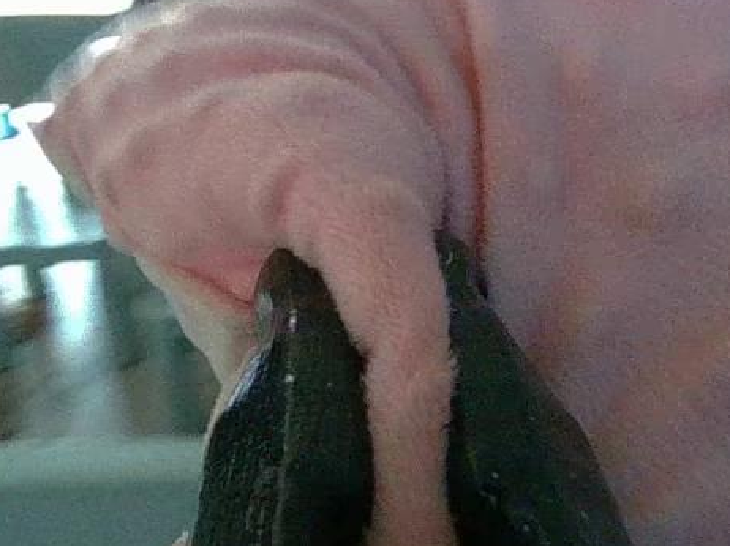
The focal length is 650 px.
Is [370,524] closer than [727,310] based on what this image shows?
Yes

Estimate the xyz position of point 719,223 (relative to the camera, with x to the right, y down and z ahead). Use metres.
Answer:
(0.050, -0.007, 0.094)

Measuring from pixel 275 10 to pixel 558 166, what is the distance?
0.058m

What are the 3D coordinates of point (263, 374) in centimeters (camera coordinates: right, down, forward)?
(-1.0, 1.0, 6.4)

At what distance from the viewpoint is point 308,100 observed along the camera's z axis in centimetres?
8.5

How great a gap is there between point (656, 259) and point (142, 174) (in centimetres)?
8.3

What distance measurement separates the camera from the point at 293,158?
7.7 centimetres

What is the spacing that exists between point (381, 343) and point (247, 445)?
0.63 inches

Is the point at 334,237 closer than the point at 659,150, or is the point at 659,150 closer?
the point at 334,237

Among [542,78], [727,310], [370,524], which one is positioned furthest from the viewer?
[542,78]

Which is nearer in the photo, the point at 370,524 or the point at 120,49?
the point at 370,524

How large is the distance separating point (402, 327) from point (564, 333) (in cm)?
3.8

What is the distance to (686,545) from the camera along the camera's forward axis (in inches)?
3.06

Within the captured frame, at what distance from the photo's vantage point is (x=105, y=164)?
120mm

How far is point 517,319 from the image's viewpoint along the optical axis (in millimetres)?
94

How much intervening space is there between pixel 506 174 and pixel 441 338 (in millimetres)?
45

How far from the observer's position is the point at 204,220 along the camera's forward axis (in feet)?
0.317

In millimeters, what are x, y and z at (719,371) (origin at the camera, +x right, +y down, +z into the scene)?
(44, 12, 84)

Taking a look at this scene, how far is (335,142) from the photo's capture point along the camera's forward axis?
78 mm

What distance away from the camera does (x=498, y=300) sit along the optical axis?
0.090 meters

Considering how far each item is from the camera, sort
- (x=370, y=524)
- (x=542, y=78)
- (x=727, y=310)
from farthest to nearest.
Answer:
1. (x=542, y=78)
2. (x=727, y=310)
3. (x=370, y=524)

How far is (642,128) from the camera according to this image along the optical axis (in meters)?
0.104
